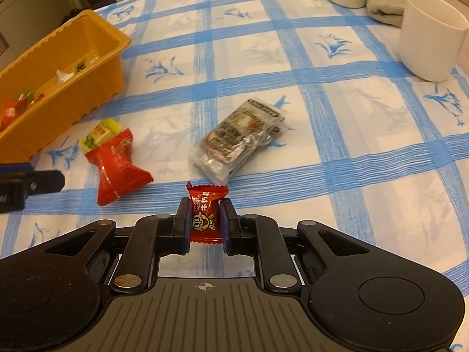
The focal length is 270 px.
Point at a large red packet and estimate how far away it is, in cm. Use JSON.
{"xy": [117, 171], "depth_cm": 20.8}
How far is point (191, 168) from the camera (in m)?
0.23
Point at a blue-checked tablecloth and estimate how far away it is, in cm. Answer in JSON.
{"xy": [330, 116], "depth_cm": 22.8}
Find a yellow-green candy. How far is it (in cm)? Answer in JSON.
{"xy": [101, 135], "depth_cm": 26.2}
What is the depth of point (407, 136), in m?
0.19
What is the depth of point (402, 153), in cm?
18.7
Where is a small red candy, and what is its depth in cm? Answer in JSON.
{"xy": [208, 213], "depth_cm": 13.7}
